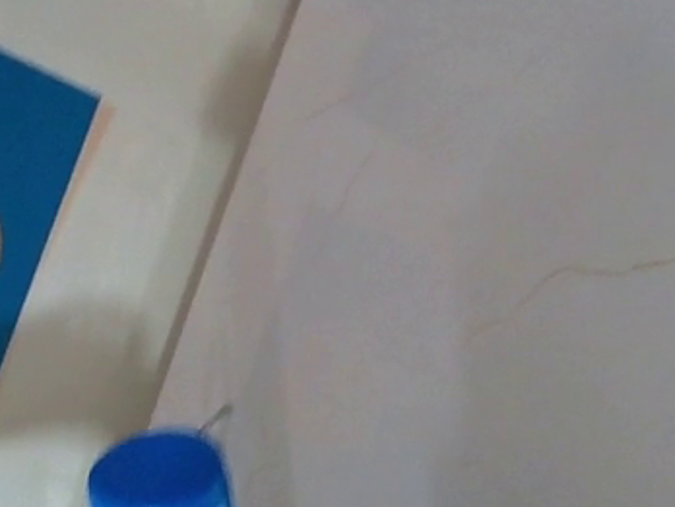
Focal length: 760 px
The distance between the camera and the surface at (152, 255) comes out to 75.2 centimeters.
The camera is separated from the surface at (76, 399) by 71.7 centimeters.
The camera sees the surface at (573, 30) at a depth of 43.7 centimeters.
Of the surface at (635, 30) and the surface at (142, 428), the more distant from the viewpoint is the surface at (142, 428).
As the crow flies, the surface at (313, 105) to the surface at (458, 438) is 35.3 centimeters.
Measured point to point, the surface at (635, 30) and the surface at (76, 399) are 57.2 centimeters apart.
